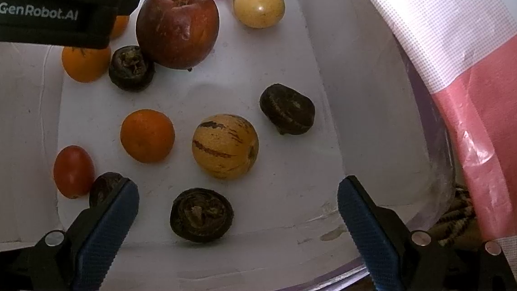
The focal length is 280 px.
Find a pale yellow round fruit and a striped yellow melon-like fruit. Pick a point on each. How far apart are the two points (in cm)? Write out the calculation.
Pale yellow round fruit: pixel (259, 4), depth ~ 21.7 cm
Striped yellow melon-like fruit: pixel (225, 147), depth ~ 17.1 cm
Difference in the image plane ~ 11.2 cm
Depth difference = 21.7 - 17.1 = 4.6 cm
Total distance = sqrt(difference in the image plane**2 + depth difference**2) = sqrt(11.2**2 + 4.6**2) = 12.1 cm
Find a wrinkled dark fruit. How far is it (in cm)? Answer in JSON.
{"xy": [131, 68], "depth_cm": 20.5}
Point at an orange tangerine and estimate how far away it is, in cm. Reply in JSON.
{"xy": [147, 135], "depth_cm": 17.9}
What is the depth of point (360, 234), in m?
0.083
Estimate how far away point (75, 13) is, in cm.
7.4
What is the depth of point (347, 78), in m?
0.192
